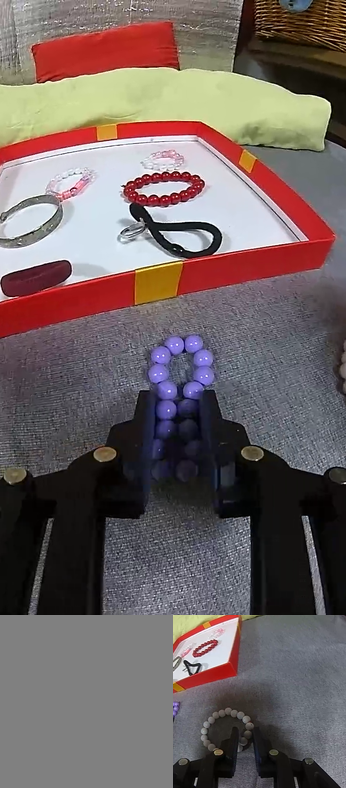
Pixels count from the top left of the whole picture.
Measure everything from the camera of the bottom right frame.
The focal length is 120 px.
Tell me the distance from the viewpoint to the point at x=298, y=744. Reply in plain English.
The point at x=298, y=744 sits about 115 millimetres away.
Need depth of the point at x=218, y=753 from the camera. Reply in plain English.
Around 74 millimetres.
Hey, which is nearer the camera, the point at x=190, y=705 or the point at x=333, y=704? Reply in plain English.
the point at x=333, y=704
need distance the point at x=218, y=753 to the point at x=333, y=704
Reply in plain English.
About 142 millimetres.
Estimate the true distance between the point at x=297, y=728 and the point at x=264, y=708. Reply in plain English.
They're about 47 millimetres apart.
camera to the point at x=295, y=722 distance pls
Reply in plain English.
I'd estimate 128 millimetres.
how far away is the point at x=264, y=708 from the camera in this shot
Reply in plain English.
About 143 millimetres from the camera.
